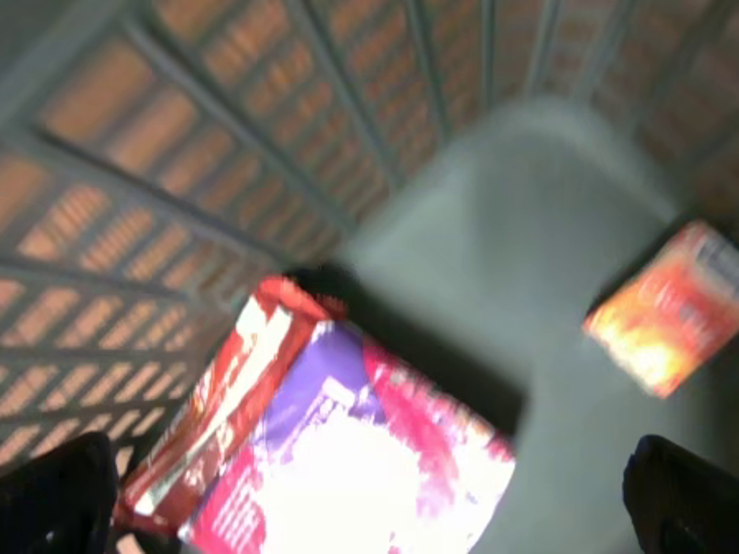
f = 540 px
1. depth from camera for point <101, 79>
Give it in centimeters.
It's roughly 12.1cm from the lens.
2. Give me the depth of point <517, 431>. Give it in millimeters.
296mm or so.
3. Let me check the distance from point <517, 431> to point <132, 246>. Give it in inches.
Around 8.7in, point to point.
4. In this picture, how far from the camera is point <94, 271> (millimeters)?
It's about 170mm away.
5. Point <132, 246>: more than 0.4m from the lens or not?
No
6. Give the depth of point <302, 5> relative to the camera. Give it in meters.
I'd estimate 0.149m.
